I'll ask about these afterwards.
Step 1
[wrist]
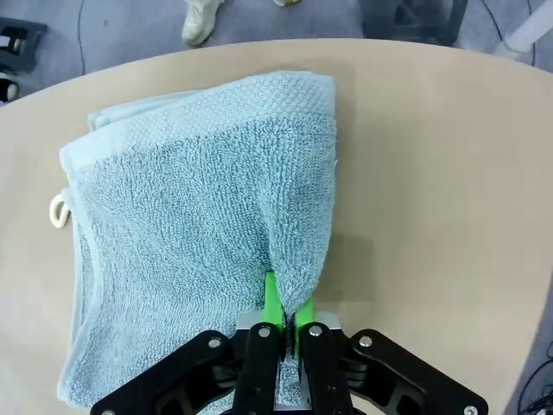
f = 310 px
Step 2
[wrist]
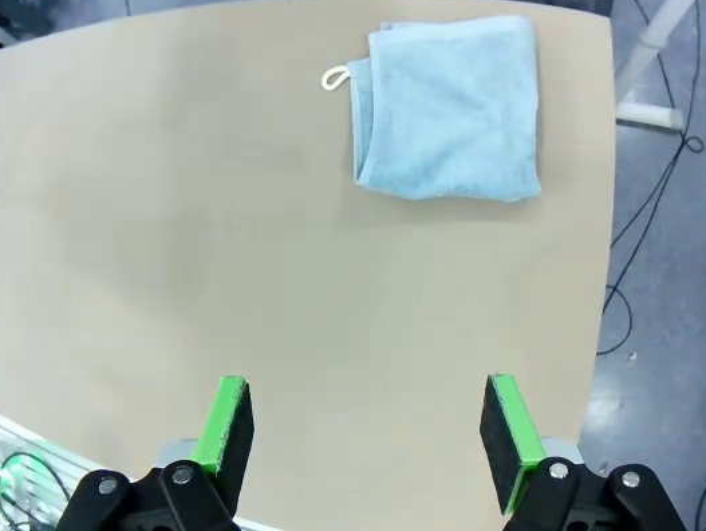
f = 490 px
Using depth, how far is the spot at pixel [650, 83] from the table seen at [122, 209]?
142.4 centimeters
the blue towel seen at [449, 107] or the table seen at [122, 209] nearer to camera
the blue towel
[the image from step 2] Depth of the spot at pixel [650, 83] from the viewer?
119.9 centimeters
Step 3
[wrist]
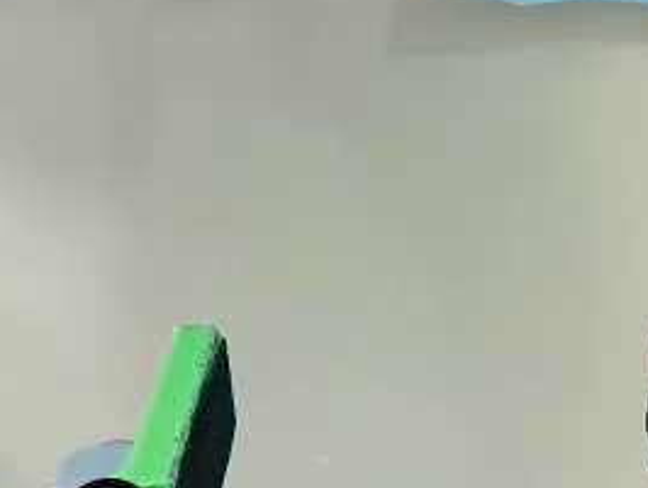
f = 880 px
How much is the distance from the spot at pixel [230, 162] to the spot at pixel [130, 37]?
10.2 centimeters
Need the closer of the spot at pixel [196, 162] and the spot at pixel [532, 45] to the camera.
the spot at pixel [532, 45]
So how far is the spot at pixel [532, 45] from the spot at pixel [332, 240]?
15.2 centimeters
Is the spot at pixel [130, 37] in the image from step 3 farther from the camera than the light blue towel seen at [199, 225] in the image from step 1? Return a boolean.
true
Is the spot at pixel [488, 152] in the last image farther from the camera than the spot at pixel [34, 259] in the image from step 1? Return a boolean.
true
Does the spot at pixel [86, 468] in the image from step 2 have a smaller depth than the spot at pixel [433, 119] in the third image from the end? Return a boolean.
false
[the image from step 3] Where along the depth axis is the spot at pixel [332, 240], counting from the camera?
49.1 centimeters
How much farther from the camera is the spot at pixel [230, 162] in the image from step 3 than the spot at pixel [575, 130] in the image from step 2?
7.3 centimeters
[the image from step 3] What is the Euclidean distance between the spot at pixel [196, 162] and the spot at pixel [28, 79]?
13.6 centimeters
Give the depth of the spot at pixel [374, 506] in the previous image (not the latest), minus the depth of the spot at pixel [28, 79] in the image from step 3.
-9.0 centimeters
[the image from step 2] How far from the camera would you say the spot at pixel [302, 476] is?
47.9 centimeters
